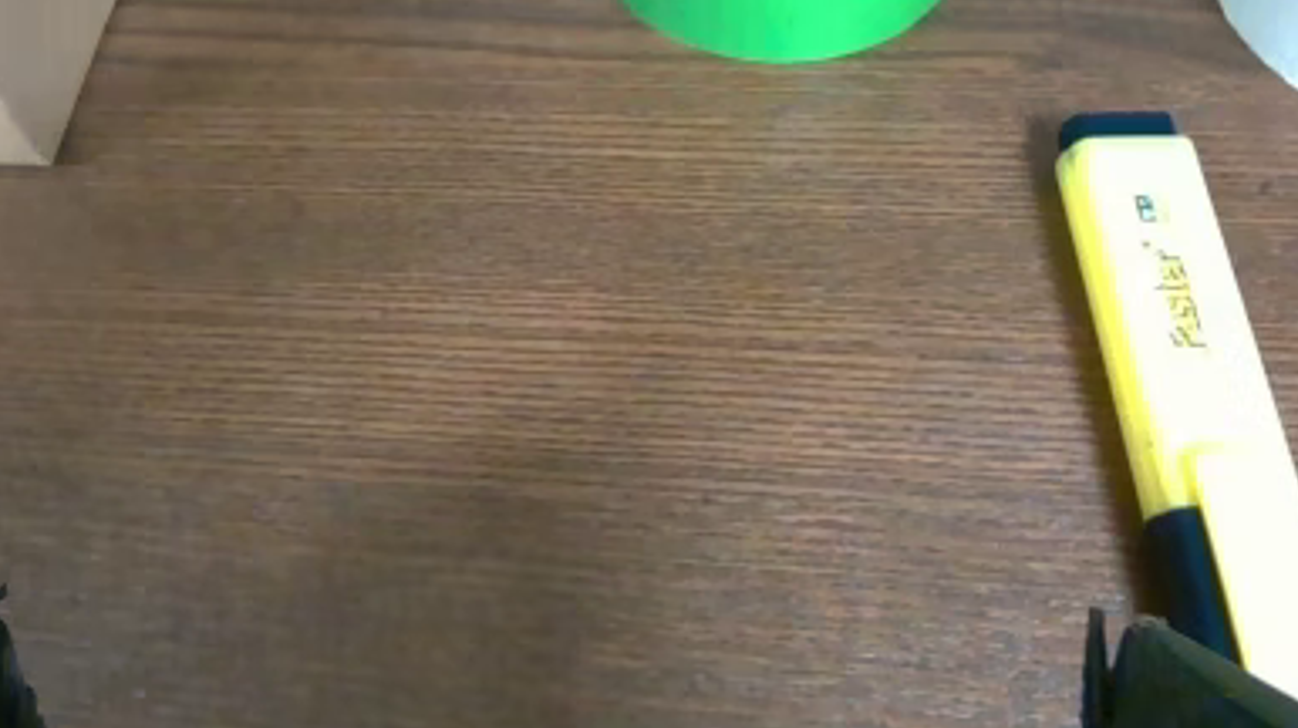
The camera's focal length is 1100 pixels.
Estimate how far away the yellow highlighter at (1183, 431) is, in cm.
18.2
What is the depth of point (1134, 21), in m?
0.246
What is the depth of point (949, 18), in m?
0.250
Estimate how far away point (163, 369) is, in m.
0.216
